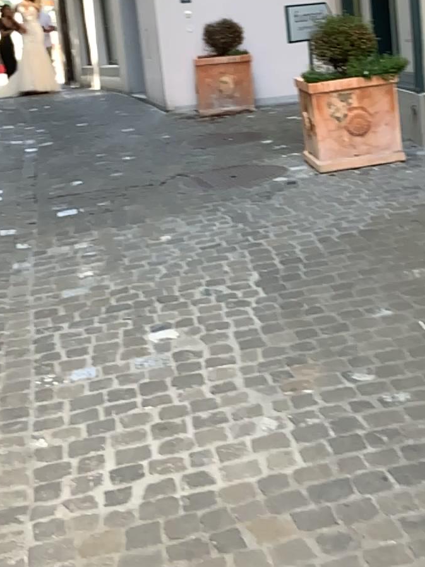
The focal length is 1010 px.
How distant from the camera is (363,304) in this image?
3879 mm

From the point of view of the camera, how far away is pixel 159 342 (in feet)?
12.4

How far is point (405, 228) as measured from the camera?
4.69 meters

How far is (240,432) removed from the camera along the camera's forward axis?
2996 millimetres

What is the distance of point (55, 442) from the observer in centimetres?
308

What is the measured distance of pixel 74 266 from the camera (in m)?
4.86

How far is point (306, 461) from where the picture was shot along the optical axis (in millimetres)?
2779
